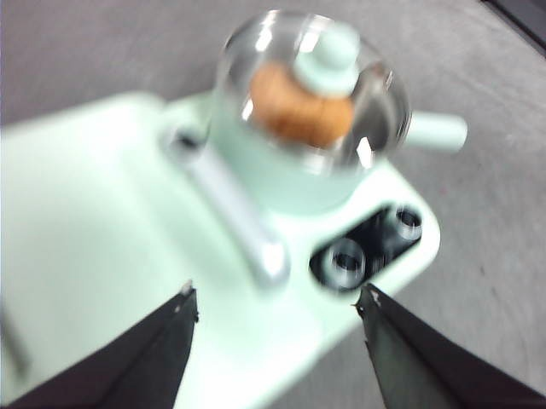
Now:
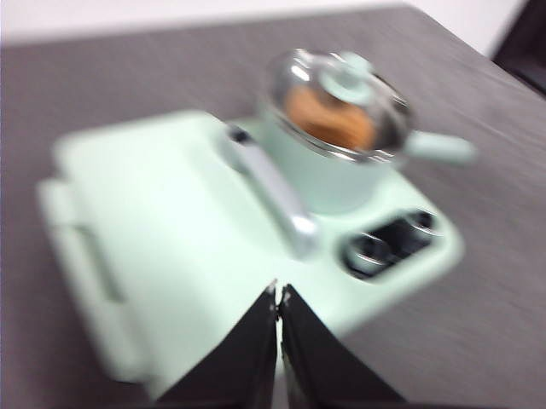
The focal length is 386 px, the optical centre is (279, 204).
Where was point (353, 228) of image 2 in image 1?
[329, 233]
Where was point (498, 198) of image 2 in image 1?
[479, 166]
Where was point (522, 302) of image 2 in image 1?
[502, 289]
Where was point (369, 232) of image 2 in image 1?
[347, 234]
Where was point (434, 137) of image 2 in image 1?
[422, 116]
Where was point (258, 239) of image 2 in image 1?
[217, 274]
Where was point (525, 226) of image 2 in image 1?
[505, 198]
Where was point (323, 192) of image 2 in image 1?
[294, 199]
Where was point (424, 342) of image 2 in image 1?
hidden
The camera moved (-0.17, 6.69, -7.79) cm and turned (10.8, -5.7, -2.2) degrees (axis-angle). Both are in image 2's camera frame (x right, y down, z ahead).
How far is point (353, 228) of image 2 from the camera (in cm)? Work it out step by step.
In image 1: (329, 233)
Lens distortion: small
Without the rotation = (329, 233) rotated by (-10.8, 5.7, 2.2) degrees = (369, 312)
Disparity in y = 312 - 228 = 84 px
Pixels from centre = 312 - 204 = 108 px
Depth = (focal length * move down - pixels from centre * move ahead) / disparity = (386 * 6.69 - 108 * (-7.79)) / 84 = (2582.34 - (-841.32)) / 84 = 3423.66 / 84 = 40.8 cm
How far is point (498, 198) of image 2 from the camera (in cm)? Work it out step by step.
In image 1: (479, 166)
Lens distortion: small
Without the rotation = (479, 166) rotated by (-10.8, 5.7, 2.2) degrees = (531, 248)
Disparity in y = 248 - 198 = 50 px
Pixels from centre = 248 - 204 = 44 px
Depth = (focal length * move down - pixels from centre * move ahead) / disparity = (386 * 6.69 - 44 * (-7.79)) / 50 = (2582.34 - (-342.76)) / 50 = 2925.1 / 50 = 58.5 cm
